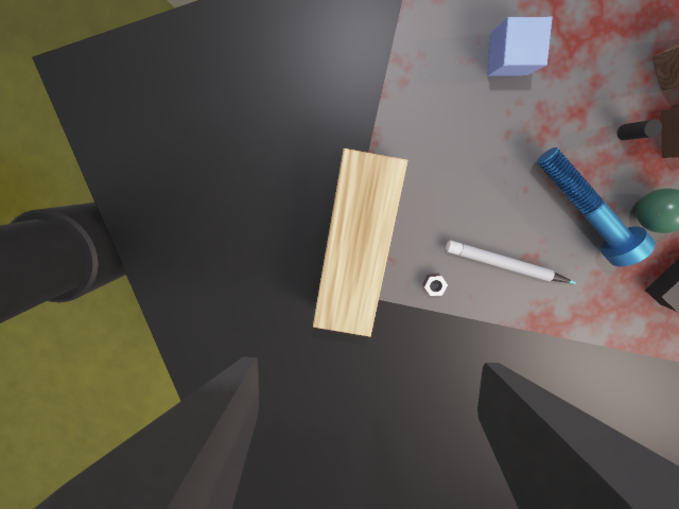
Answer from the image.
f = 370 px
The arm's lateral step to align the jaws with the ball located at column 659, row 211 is 0.264 m to the right.
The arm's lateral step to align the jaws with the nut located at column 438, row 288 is 0.088 m to the right.
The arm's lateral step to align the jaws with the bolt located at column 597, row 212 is 0.215 m to the right.
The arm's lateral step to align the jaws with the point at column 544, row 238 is 0.188 m to the right.
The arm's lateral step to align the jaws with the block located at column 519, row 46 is 0.131 m to the right.
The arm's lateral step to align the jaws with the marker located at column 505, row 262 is 0.148 m to the right.
